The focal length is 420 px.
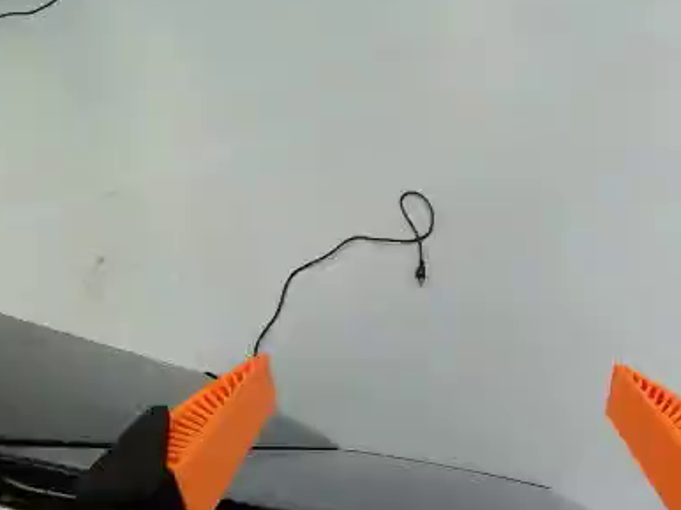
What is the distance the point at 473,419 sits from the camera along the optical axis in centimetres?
92.2

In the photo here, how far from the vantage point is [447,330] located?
1032 millimetres

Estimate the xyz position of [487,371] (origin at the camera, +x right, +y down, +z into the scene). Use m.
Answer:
(0.352, 0.284, 0.958)

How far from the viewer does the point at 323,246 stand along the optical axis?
1.253 meters

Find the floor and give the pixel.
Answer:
[606, 83]

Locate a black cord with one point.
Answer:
(348,242)

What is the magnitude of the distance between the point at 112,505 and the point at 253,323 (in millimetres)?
1120

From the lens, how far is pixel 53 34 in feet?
6.860

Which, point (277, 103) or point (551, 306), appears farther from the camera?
point (277, 103)

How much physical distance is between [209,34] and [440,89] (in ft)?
3.132

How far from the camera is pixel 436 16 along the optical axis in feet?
4.981

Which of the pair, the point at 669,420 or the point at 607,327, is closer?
the point at 669,420

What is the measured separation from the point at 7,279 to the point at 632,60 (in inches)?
81.19

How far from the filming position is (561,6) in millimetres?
1374

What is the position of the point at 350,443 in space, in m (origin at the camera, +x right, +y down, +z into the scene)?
(0.025, 0.447, 0.995)

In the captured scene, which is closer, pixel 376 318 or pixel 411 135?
pixel 376 318

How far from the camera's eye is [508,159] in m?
1.188

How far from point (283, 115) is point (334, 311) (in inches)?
28.68

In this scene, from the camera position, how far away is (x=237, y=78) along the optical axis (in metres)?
1.657
